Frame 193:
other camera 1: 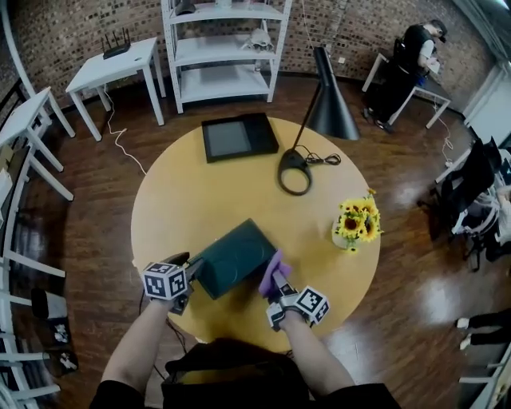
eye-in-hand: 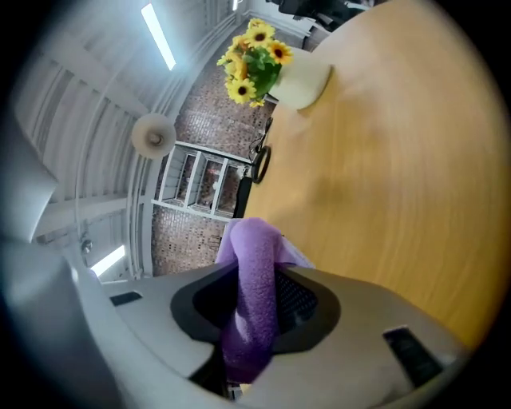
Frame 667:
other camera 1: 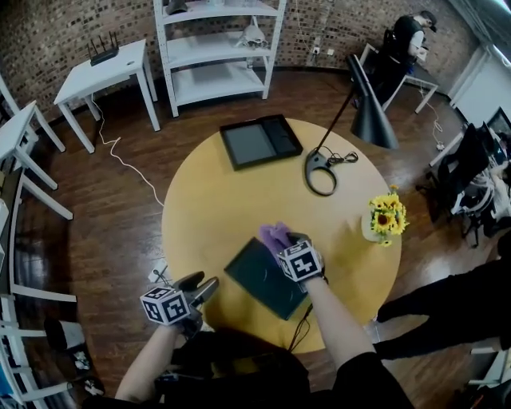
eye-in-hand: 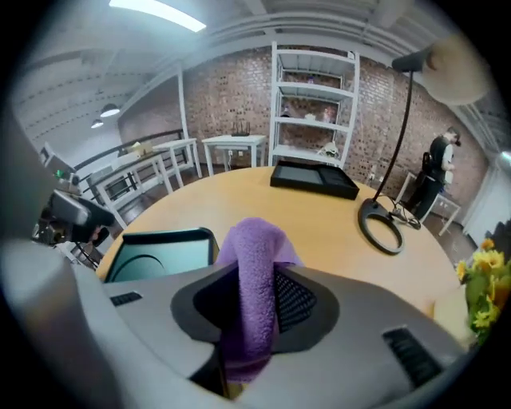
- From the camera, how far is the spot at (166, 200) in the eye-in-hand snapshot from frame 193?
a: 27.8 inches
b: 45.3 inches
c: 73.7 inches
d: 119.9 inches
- c
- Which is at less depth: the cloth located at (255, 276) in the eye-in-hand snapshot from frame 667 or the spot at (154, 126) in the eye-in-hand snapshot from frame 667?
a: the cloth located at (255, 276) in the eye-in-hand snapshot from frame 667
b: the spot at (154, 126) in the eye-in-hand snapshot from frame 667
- a
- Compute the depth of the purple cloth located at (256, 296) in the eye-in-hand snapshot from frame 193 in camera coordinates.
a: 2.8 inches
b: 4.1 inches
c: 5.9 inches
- a
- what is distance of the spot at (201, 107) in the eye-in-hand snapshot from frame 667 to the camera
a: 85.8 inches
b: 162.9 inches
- a
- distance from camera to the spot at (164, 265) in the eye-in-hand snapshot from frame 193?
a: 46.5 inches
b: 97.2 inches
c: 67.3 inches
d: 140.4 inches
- b
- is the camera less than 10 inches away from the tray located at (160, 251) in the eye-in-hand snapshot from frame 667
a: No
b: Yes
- b
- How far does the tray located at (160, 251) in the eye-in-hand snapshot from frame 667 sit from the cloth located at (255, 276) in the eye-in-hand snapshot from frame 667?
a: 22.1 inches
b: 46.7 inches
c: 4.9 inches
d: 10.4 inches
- c
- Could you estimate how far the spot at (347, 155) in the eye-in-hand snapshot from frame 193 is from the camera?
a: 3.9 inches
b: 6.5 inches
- a
